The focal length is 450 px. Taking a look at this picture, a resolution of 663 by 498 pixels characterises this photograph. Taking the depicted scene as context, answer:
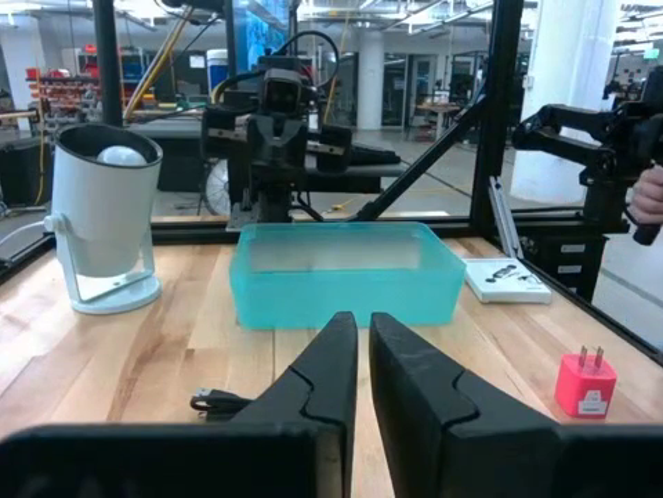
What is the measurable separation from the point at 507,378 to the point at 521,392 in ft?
0.089

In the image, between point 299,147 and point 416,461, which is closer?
point 416,461

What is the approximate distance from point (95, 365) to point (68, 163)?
24.5cm

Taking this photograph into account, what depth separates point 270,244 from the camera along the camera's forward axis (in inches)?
28.58

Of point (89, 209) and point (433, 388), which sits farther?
point (89, 209)

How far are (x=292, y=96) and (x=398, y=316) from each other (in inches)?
13.04

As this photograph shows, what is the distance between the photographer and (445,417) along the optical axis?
0.060 m

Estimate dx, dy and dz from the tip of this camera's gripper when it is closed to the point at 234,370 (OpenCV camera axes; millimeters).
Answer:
(-123, 122, 413)

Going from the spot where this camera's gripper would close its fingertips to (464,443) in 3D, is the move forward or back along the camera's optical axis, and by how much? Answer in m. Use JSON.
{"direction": "back", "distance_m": 0.056}

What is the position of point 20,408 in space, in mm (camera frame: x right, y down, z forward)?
(-320, 164, 446)

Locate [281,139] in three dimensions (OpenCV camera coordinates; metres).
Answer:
(-0.064, -0.139, 0.569)

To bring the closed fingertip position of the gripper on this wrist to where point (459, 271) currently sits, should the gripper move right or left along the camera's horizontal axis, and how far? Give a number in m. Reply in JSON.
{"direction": "right", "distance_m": 0.157}

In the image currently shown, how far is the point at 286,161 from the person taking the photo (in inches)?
23.00

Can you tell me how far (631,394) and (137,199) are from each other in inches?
24.95

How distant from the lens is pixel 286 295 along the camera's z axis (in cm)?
59.8

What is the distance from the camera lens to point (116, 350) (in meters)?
0.554

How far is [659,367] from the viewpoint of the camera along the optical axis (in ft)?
1.782

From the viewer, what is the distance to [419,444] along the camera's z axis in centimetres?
6.8

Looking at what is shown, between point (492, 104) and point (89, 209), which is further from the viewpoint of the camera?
point (492, 104)

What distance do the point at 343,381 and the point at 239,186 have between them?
560mm

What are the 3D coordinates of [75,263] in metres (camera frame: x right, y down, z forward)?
(-0.353, 0.020, 0.605)

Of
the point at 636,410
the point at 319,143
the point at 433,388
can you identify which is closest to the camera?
the point at 433,388

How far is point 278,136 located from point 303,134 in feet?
0.111

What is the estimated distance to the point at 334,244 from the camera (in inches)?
29.00

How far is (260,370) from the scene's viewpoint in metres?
0.523

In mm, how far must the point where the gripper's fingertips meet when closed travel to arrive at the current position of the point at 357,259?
634

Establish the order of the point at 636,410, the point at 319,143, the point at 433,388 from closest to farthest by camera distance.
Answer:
the point at 433,388 → the point at 636,410 → the point at 319,143
